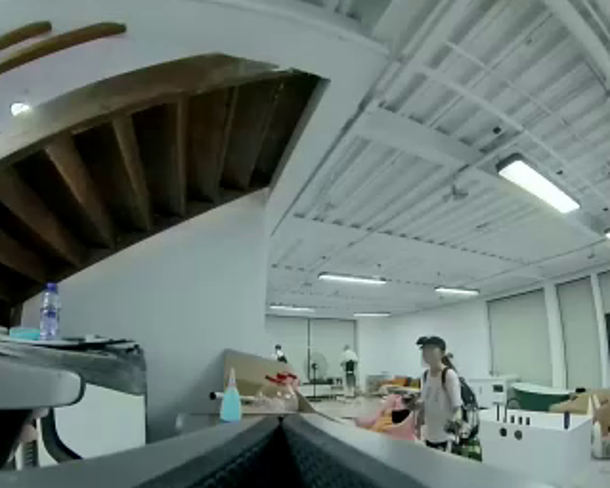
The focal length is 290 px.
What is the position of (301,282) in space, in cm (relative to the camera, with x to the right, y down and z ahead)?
(-6.5, 67.2, 507.7)

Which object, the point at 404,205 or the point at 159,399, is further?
the point at 404,205

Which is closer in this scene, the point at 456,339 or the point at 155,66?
the point at 155,66

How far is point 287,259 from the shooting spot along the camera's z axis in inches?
183.11

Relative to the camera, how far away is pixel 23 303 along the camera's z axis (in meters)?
1.488

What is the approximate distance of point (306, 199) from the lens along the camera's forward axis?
2.947m

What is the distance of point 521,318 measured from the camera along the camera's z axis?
4.399 m

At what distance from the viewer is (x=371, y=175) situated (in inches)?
99.42

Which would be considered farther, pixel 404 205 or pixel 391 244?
pixel 391 244

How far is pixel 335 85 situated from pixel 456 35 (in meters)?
0.692

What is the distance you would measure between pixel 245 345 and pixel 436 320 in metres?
4.560

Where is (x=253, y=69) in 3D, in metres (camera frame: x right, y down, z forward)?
(-0.220, -0.782, 1.205)

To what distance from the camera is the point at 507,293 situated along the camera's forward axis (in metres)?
4.669

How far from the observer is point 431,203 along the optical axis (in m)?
2.924

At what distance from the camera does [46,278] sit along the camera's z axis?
157.5 centimetres

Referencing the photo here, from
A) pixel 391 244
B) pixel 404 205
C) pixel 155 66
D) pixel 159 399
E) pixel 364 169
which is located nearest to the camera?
pixel 155 66

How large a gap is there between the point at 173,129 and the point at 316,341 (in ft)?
18.484

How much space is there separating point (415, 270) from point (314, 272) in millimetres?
1755

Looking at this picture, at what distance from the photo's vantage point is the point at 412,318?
5.802 metres

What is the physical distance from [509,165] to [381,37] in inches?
45.72

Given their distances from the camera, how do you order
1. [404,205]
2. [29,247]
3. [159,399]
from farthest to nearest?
[404,205], [159,399], [29,247]

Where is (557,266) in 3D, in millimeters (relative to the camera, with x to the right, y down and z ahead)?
(4199, 270, 4011)

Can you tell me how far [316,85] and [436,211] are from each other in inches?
83.01
